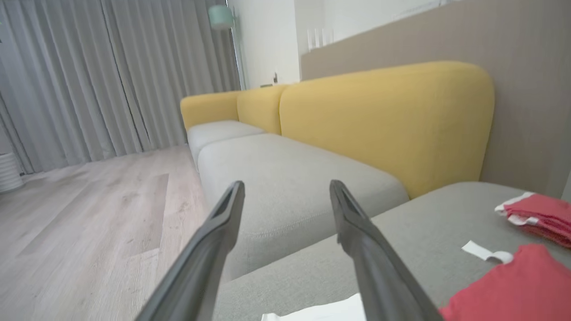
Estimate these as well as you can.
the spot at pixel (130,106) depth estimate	2.84 m
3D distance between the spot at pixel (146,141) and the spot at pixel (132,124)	0.28 m
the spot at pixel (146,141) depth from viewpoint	3.03 m
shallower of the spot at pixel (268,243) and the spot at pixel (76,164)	the spot at pixel (268,243)
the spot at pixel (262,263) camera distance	0.49 m
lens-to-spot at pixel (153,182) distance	1.85 m
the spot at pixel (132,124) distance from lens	2.91 m
